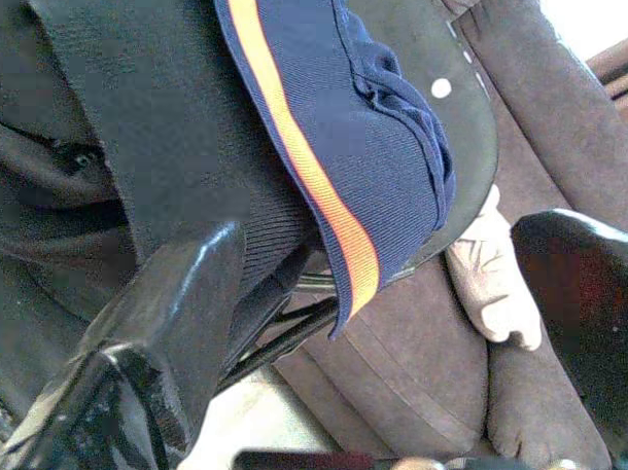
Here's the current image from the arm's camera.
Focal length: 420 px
1. Can you tell how far the spot at pixel (350,219) is from the camera? Reply in plain English.
The camera sees the spot at pixel (350,219) at a depth of 4.7 inches.
2. How far are the spot at pixel (491,277) and the spot at pixel (175,112) from each other? Reply in plain English.
Measured in 3D, the distance from the spot at pixel (491,277) to the spot at pixel (175,112) is 32.3 inches.
3. Guess how far the spot at pixel (175,112) is from the lens. Reply in plain English.
The camera sees the spot at pixel (175,112) at a depth of 4.7 inches.
4. what depth is the spot at pixel (211,159) at
Reply in plain English.
The camera sees the spot at pixel (211,159) at a depth of 4.8 inches.
5. which is deeper the spot at pixel (426,398) or the spot at pixel (463,148)
Reply in plain English.
Of the spot at pixel (426,398) and the spot at pixel (463,148), the more distant from the viewpoint is the spot at pixel (426,398).
6. What's the distance to the spot at pixel (361,346) from the camera position? Reply in plain English.
Along the camera's viewing axis, the spot at pixel (361,346) is 28.4 inches out.
